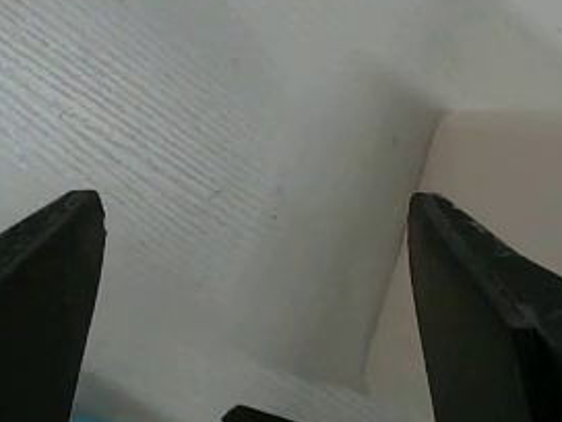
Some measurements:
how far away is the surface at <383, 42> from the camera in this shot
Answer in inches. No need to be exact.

13

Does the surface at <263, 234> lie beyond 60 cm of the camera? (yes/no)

No

